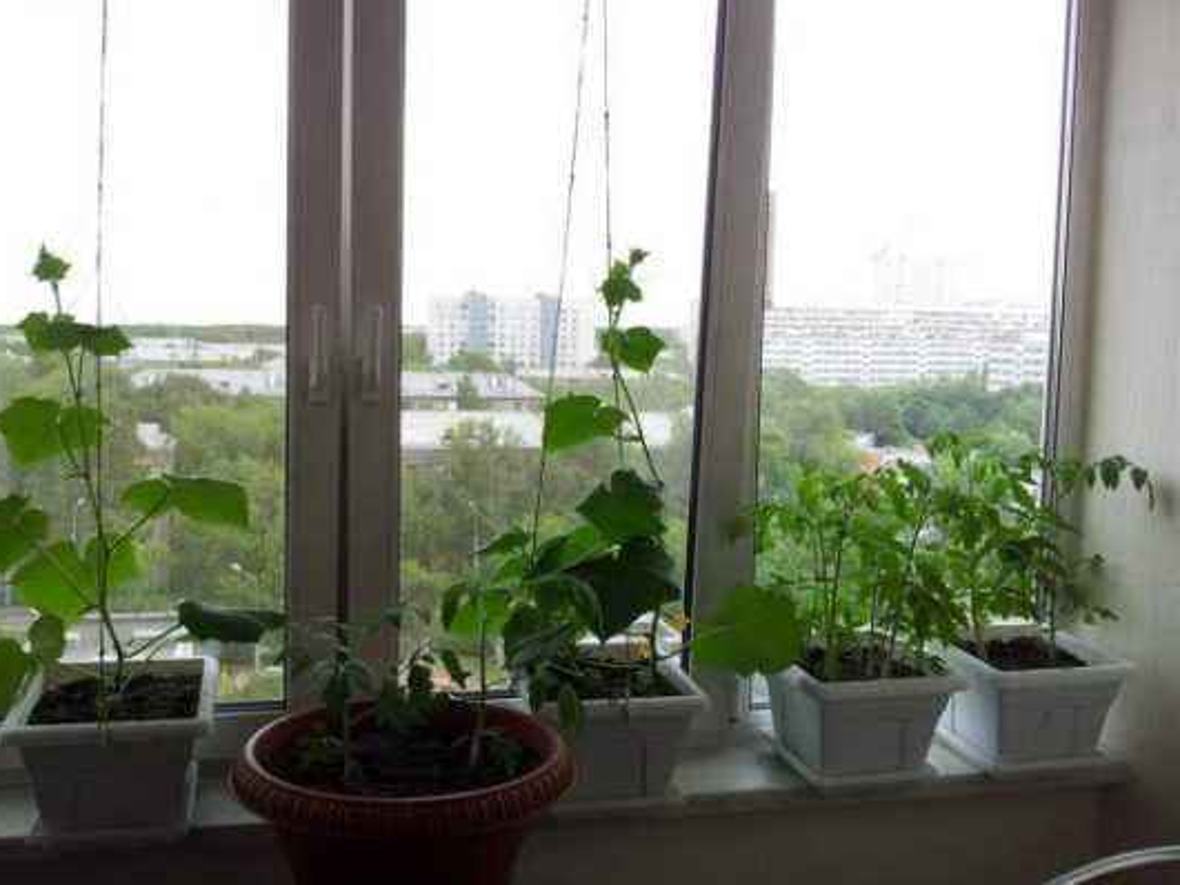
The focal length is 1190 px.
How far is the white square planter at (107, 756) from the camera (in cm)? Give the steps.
Edges: (0, 730), (210, 730)
True size ~ 28.5 cm
Size in pixels = 210 - 0 = 210 px
Depth = focal length * true size / size in pixels = 1190 * 28.5 / 210 = 161.5 cm
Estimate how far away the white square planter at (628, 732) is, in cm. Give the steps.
Edges: (659, 664), (658, 797)
True size ~ 19.5 cm
Size in pixels = sqrt((659 - 658)**2 + (797 - 664)**2) = 133 px
Depth = focal length * true size / size in pixels = 1190 * 19.5 / 133 = 174.5 cm
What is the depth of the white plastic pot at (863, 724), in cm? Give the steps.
Edges: (766, 678), (956, 689)
True size ~ 29.4 cm
Size in pixels = sqrt((956 - 766)**2 + (689 - 678)**2) = 190 px
Depth = focal length * true size / size in pixels = 1190 * 29.4 / 190 = 184.1 cm
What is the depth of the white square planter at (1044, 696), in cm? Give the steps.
Edges: (949, 668), (1128, 668)
True size ~ 28.7 cm
Size in pixels = 1128 - 949 = 179 px
Depth = focal length * true size / size in pixels = 1190 * 28.7 / 179 = 190.8 cm
